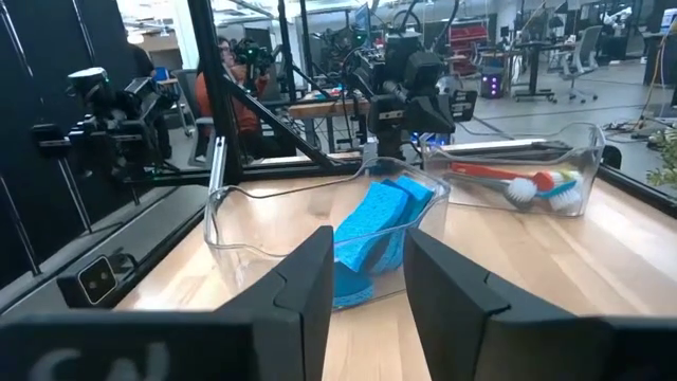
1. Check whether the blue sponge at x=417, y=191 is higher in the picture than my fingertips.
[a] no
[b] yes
[b]
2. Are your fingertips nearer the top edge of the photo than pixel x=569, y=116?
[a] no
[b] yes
[a]
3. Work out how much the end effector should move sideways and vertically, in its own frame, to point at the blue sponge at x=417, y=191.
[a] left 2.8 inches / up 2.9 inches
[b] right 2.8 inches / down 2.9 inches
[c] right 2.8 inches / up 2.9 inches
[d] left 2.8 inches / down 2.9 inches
[b]
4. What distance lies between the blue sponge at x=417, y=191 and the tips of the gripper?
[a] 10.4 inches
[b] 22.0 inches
[a]
